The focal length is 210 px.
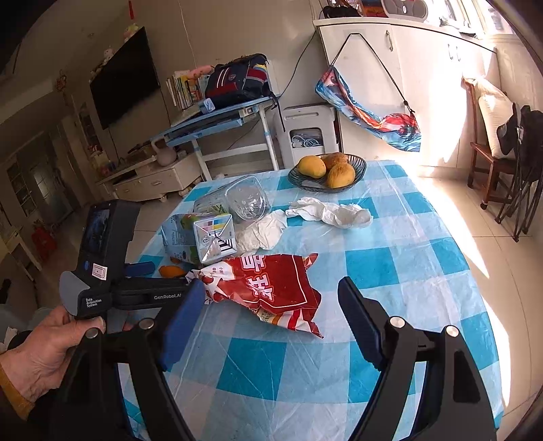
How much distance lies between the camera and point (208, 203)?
0.253 m

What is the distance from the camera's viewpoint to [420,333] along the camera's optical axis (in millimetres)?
62

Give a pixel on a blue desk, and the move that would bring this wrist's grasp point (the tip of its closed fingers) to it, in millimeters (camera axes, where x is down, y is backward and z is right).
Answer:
(217, 118), offset (-638, -874, -296)

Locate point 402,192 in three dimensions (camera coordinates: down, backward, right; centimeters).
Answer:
(-5.9, -29.3, 21.7)

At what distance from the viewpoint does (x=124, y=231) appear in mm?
155

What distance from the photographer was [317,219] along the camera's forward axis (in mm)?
295

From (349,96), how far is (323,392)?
116.9 cm

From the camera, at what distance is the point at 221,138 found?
5.029ft

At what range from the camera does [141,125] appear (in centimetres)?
166.0

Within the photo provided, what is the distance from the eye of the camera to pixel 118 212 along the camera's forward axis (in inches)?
5.87

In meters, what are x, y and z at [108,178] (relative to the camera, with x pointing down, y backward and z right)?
(-0.562, -1.773, -1.849)

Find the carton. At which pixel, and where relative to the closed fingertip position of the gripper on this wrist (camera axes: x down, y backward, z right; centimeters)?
[200,237], offset (-2.8, -6.5, -7.0)

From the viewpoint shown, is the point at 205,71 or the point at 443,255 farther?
the point at 205,71

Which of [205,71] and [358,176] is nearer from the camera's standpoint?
[358,176]

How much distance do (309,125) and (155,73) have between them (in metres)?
1.420

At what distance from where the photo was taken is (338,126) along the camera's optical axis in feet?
3.522

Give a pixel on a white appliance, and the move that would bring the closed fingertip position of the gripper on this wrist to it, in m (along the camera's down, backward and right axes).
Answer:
[305,132], offset (-0.616, -1.022, 0.206)

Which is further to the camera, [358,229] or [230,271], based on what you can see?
[358,229]

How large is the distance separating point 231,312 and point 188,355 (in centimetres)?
6.8

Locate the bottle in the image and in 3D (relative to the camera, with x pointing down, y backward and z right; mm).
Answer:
(238, 199), at (-32, -233, -38)

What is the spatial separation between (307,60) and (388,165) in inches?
45.03

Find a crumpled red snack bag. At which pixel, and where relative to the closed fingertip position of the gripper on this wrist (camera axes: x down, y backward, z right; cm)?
[272, 288], offset (1.7, -4.9, -0.1)
